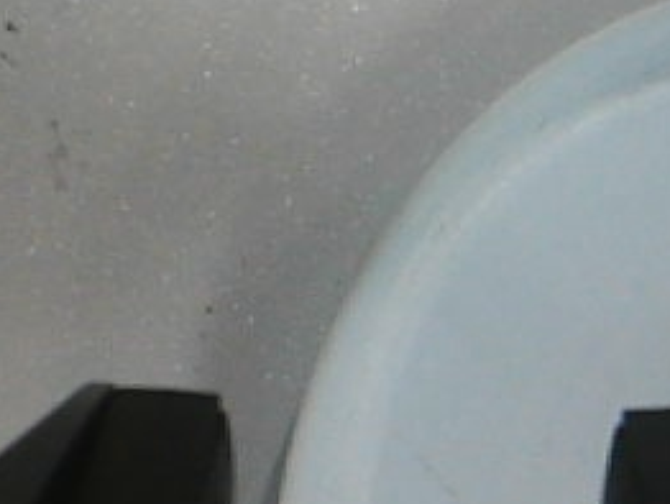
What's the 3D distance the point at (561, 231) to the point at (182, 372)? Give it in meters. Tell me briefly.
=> Straight line: 0.064 m.
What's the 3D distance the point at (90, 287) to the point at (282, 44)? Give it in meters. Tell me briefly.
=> Straight line: 0.048 m.
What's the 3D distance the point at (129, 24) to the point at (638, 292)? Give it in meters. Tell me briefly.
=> Straight line: 0.092 m.
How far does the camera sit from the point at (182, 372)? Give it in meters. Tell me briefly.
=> Its depth is about 0.195 m.
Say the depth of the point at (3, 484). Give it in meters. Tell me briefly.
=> Approximately 0.097 m.
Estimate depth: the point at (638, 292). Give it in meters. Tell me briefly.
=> Its depth is about 0.205 m.
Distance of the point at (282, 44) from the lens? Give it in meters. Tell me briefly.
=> Approximately 0.200 m.
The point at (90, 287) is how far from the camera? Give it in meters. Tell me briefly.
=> Looks like 0.194 m.
